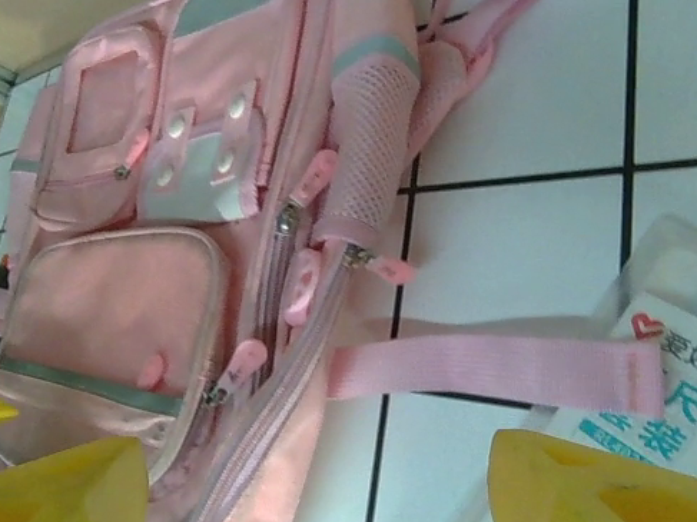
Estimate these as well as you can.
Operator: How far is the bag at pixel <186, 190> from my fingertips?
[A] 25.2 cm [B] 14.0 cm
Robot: A
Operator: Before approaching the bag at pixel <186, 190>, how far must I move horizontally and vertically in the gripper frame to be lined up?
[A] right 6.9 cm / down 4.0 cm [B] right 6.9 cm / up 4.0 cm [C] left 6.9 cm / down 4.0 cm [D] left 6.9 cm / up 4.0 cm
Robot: C
